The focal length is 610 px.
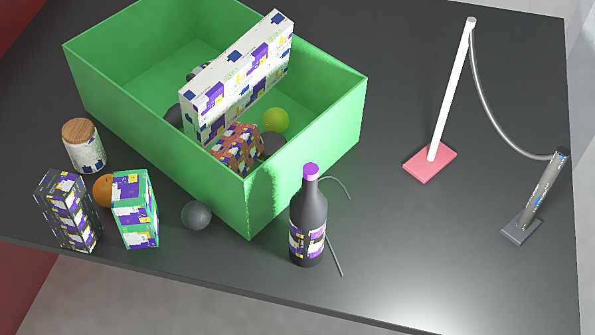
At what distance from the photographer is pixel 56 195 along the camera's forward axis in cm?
119.4

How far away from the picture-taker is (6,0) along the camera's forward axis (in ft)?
5.60

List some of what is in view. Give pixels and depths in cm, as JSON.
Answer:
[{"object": "bottle", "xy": [307, 220], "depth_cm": 118.5}, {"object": "jar", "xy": [84, 145], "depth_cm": 139.8}, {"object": "box", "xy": [68, 210], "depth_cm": 121.0}]

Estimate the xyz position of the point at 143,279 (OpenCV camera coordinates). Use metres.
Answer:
(-0.562, 0.408, 2.229)

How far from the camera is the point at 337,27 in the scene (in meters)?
1.84

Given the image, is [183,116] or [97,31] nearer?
[183,116]

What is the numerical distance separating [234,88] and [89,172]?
431mm

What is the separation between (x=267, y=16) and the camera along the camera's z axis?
1348mm

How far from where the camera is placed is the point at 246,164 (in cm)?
142.2

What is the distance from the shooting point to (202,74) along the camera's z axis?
1271 mm

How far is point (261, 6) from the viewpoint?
1.89m

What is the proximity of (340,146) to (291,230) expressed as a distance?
1.060 ft

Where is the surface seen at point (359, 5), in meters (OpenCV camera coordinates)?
(0.193, -0.504, 1.905)

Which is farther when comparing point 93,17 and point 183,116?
point 93,17

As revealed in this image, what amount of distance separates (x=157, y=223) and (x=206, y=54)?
581 millimetres

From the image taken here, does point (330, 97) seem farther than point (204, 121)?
Yes

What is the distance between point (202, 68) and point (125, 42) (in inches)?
8.20

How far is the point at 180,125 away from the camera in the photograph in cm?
154.0
